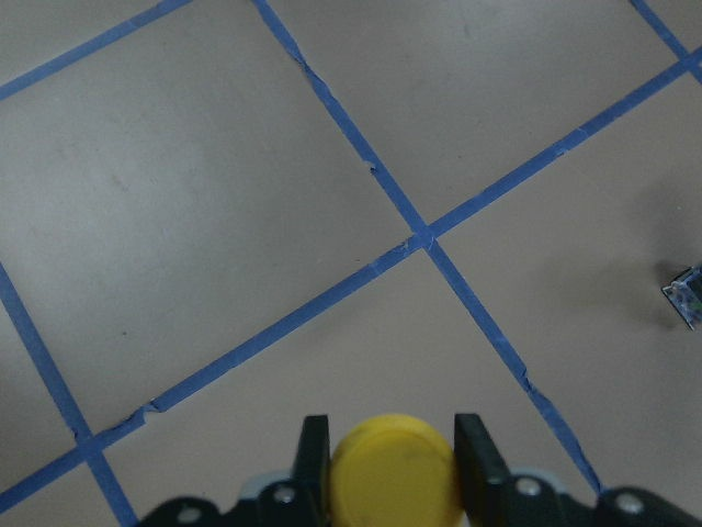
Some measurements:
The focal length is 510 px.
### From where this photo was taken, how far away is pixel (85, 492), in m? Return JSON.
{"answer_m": 0.295}

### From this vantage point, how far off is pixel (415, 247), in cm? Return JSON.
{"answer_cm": 33.3}

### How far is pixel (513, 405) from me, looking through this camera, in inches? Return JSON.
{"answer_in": 12.3}

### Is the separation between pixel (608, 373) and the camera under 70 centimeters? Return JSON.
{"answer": true}

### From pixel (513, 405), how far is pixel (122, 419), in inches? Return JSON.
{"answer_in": 9.3}

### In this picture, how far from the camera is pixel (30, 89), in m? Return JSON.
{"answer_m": 0.348}

